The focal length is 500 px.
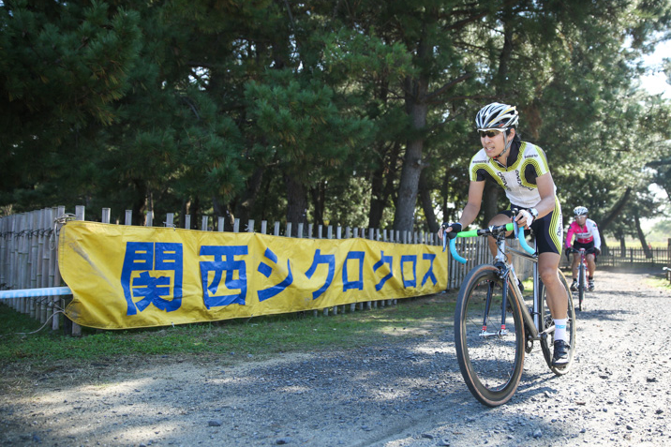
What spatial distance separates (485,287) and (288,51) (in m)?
9.33

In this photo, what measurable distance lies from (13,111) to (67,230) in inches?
116

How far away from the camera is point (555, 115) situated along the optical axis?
608 inches

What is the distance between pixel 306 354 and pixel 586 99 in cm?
1235

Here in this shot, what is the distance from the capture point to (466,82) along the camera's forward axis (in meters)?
14.1

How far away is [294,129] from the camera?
338 inches

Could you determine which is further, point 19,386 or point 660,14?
point 660,14

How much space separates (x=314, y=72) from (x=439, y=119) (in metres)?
7.10

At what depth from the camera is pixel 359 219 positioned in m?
38.1

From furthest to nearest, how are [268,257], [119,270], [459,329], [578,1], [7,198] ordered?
1. [7,198]
2. [578,1]
3. [268,257]
4. [119,270]
5. [459,329]

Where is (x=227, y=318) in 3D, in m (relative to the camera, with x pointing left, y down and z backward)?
(1.65, 1.44, -7.67)

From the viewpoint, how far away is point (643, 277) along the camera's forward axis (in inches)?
946

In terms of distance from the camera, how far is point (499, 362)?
12.8 feet

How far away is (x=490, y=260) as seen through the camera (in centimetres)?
1682

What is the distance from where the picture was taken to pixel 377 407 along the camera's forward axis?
3703mm

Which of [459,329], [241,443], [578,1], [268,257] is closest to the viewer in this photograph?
[241,443]

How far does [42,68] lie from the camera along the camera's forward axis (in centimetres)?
672

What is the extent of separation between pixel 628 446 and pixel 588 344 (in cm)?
357

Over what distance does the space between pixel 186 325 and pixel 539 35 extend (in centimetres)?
1246

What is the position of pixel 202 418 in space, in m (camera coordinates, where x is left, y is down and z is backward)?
(0.90, 1.33, -3.43)

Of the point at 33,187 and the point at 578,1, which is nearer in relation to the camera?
the point at 578,1

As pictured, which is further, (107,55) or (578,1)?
(578,1)

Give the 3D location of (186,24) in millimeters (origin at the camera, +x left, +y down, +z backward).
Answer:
(3307, -4395, -11159)
